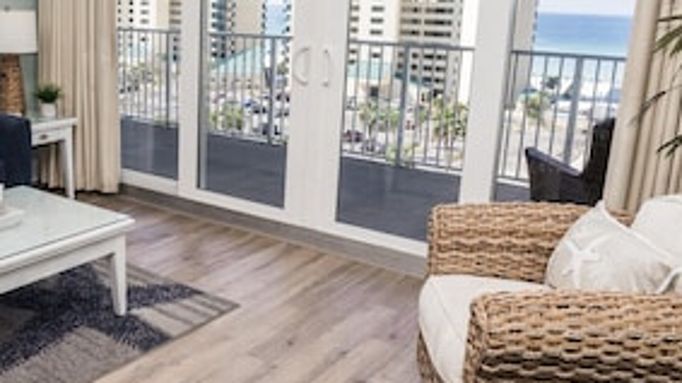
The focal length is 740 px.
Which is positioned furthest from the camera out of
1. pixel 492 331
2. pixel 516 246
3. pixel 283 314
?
pixel 283 314

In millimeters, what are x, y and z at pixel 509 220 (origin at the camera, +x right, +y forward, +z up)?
(535, 2602, -91)

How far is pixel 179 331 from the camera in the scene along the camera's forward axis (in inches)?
117

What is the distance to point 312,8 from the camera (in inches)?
151

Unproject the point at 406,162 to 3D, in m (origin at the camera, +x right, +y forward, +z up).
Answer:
(0.44, 5.54, 0.22)

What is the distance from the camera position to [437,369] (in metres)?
2.18

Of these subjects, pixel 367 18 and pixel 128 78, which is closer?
pixel 367 18

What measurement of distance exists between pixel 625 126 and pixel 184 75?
2450mm

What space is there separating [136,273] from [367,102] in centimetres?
246

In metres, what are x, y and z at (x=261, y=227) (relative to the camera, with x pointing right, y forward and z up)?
(-0.48, 4.31, -0.21)

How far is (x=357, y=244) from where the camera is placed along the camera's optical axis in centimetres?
400

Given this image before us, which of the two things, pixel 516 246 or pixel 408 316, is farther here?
pixel 408 316

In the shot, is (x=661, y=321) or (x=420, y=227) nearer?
(x=661, y=321)

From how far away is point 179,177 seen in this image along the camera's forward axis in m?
4.60

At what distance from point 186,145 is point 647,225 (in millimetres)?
2848

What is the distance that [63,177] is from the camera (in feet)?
15.6

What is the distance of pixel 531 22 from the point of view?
4444mm

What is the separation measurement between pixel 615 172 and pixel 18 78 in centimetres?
343

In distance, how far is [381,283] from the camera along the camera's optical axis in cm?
372

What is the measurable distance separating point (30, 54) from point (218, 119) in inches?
67.6

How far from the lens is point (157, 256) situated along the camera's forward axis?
3796 millimetres

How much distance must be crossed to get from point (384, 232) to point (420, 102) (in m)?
1.56

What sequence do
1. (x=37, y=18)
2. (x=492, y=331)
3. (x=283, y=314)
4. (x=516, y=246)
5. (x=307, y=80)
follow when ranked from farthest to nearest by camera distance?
(x=37, y=18) > (x=307, y=80) > (x=283, y=314) > (x=516, y=246) > (x=492, y=331)
